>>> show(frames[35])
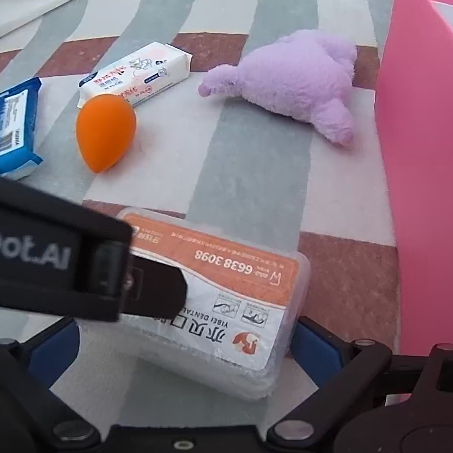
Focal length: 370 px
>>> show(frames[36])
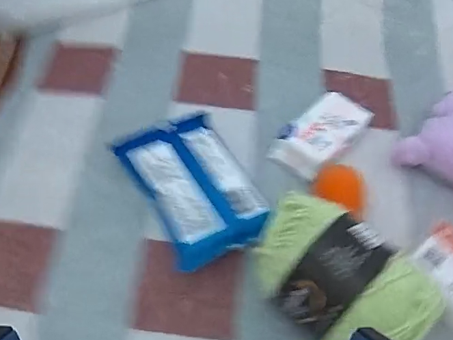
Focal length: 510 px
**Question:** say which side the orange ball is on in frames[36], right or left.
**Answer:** right

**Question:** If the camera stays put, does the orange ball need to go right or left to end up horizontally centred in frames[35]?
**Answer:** right

